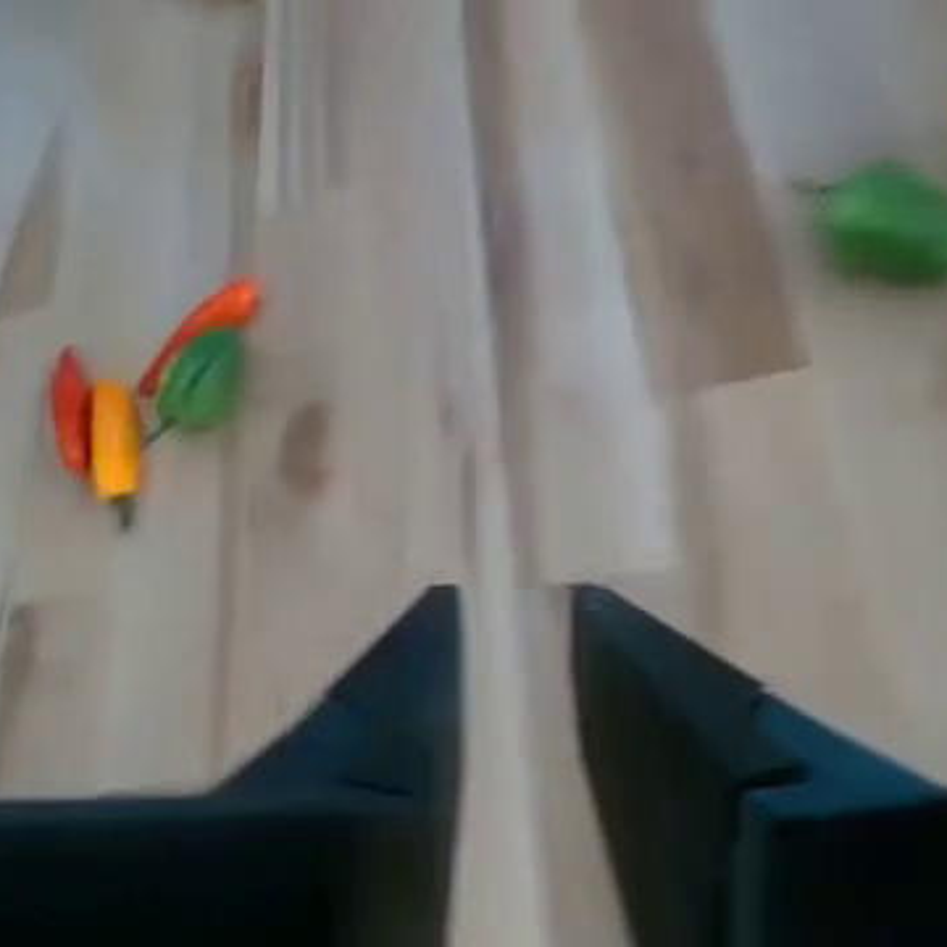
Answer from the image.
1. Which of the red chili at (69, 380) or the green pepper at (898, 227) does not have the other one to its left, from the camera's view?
The red chili.
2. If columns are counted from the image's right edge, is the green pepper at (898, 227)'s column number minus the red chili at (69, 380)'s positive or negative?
Negative.
